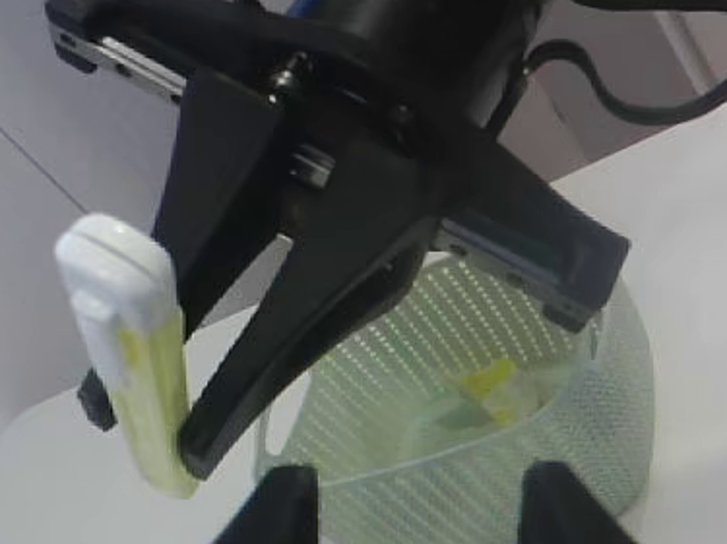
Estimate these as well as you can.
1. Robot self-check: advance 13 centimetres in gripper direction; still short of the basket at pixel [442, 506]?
Yes.
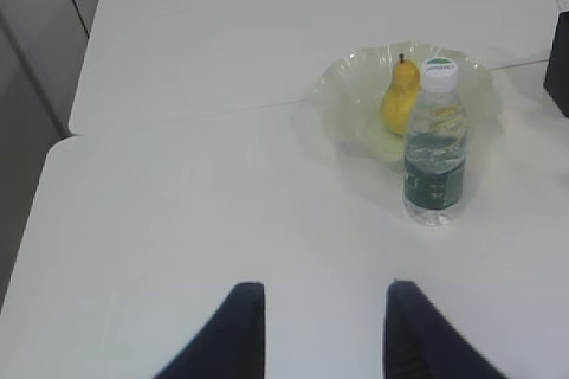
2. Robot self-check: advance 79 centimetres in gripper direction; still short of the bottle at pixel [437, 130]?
No.
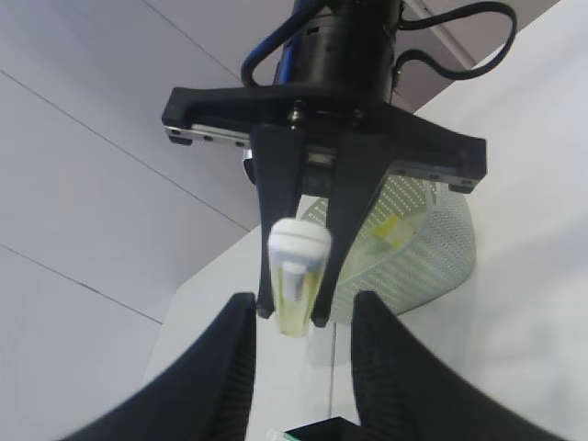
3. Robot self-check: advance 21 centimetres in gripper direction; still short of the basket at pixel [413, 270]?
Yes.
